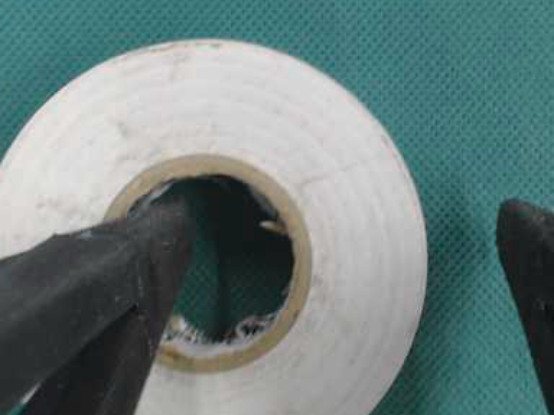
What's the spatial distance between the surface at (75, 12) and the surface at (58, 239), in m? -> Just about 0.049 metres.
Looking at this photo, what's the depth of the surface at (188, 167), in m? -> Around 0.145 metres.
Tell me the distance from the viewpoint to the surface at (469, 407). Use m. -> Depth: 0.167 metres.
Give me the depth of the surface at (253, 402). Use m. -> 0.148 metres.
Checking: how far is the surface at (469, 407) from the surface at (188, 167), in m? -> Roughly 0.069 metres.
